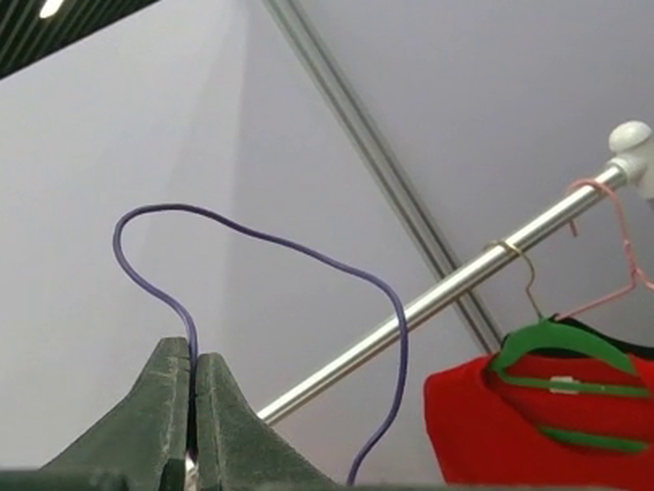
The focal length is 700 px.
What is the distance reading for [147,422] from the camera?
0.09m

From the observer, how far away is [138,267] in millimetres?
760

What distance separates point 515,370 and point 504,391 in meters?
0.04

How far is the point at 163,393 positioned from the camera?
10.8 cm

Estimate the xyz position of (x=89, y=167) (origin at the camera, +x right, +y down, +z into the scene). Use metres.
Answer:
(-0.263, -0.088, 0.745)

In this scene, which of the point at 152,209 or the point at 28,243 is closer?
the point at 28,243

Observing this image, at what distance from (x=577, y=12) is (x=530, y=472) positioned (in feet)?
1.56

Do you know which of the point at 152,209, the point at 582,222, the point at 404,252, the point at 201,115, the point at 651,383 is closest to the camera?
the point at 651,383

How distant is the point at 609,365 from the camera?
0.60 meters

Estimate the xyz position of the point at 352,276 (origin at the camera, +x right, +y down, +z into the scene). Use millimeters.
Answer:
(30, 43, 957)

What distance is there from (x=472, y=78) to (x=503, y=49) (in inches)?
2.04

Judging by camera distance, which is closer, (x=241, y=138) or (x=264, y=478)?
(x=264, y=478)

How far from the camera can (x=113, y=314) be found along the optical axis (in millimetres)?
731

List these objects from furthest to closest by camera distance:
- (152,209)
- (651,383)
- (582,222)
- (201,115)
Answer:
(582,222), (201,115), (152,209), (651,383)

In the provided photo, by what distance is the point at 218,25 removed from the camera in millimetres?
892

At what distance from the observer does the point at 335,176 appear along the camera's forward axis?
0.97 metres

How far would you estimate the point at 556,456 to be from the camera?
2.288 ft

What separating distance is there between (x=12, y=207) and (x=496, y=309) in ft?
2.29

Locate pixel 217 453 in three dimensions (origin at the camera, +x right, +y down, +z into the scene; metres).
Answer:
(-0.014, 0.026, 0.086)

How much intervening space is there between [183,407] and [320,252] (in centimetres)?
82.1

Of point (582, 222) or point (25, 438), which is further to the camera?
point (582, 222)

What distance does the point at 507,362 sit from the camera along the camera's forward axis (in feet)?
2.21

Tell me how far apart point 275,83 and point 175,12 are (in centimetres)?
16.1
